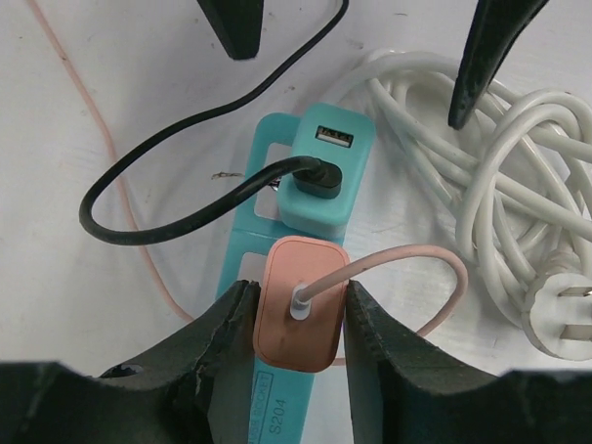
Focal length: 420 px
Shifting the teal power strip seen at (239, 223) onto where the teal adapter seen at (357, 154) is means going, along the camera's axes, 4.7 cm to the right, 2.3 cm up and 4.3 cm back.
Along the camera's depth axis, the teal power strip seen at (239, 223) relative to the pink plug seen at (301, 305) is farther.
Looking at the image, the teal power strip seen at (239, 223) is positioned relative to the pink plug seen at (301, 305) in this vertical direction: up.
